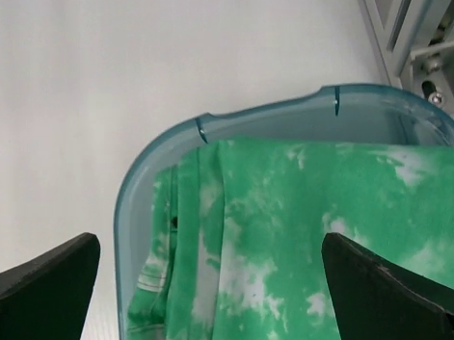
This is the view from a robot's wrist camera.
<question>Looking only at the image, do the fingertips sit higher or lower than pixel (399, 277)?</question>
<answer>Higher</answer>
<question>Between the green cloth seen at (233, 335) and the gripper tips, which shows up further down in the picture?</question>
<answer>The green cloth seen at (233, 335)</answer>
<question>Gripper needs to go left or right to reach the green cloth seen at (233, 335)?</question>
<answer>Right</answer>
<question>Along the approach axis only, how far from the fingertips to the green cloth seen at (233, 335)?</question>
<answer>Around 1.0 centimeters</answer>
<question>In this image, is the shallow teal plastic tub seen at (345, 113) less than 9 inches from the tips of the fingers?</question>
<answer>Yes</answer>
